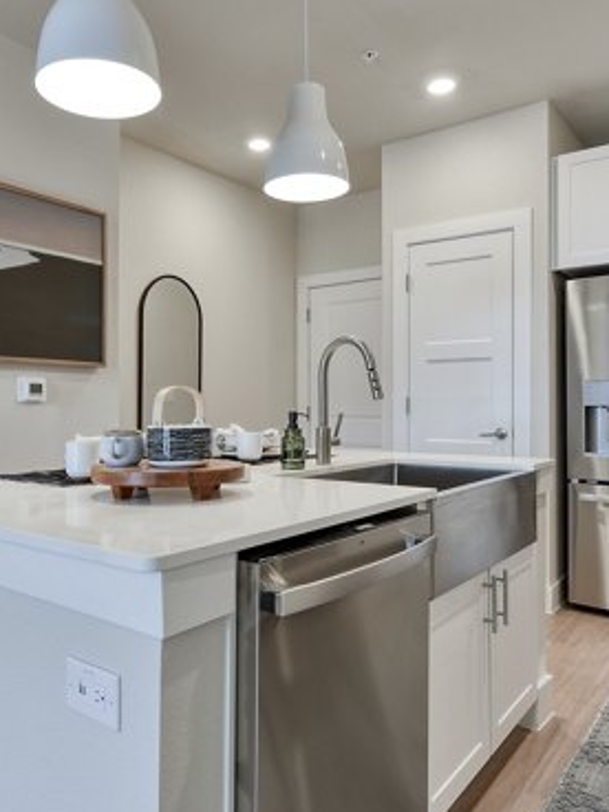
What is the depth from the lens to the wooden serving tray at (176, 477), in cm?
135.8
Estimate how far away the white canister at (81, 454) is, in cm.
162.6
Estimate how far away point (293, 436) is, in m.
2.16
